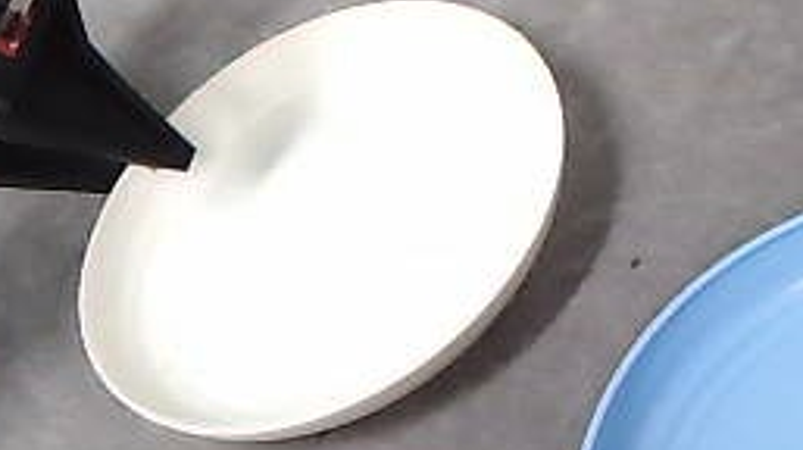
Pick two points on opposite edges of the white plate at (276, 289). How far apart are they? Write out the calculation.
True size ≈ 19.5 cm
Edges: (138, 411), (518, 31)
Apparent size = √((518 − 138)² + (411 − 31)²) = 537 px
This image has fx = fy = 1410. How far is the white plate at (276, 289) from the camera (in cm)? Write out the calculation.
Depth = focal length × true size ÷ apparent size = 1410 × 19.5 ÷ 537 = 51.2 cm
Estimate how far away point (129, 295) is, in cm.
54.6
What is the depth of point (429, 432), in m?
0.467
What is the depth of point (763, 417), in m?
0.406
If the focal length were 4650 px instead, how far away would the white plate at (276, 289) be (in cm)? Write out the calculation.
Depth = focal length × true size ÷ apparent size = 4650 × 19.5 ÷ 537 = 168.9 cm
